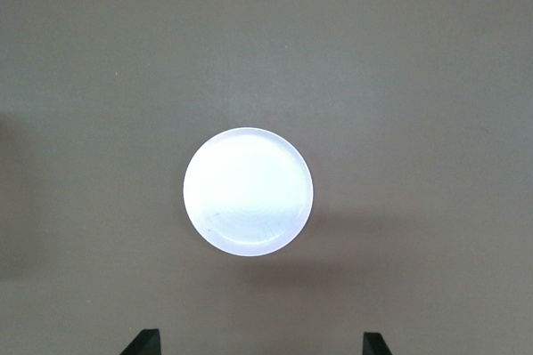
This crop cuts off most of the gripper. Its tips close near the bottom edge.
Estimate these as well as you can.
Give the straight-line distance between the white plate seen at (248, 191) and the tool tip. In centimeters, please. 35.7 centimetres
